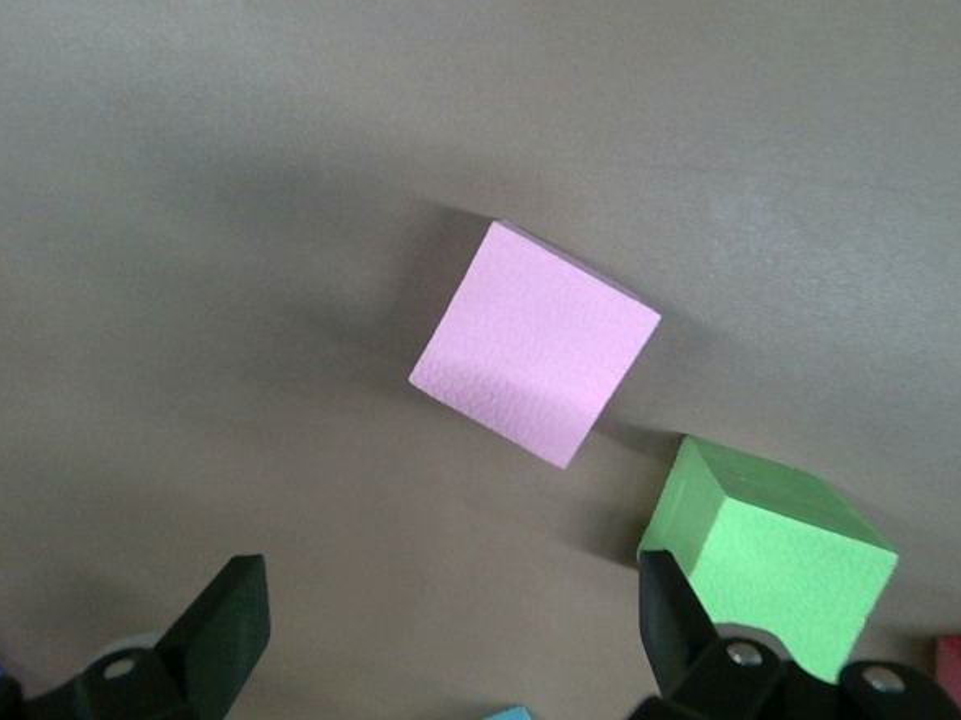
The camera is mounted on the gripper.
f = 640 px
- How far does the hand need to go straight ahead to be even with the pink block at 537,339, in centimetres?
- 4.3 cm
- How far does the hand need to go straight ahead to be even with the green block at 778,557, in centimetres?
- 4.4 cm
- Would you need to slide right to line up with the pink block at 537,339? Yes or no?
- yes
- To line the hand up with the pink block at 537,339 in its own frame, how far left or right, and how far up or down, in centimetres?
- right 2.4 cm, up 5.2 cm
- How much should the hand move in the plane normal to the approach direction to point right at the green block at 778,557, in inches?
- right 4.2 in, down 0.9 in
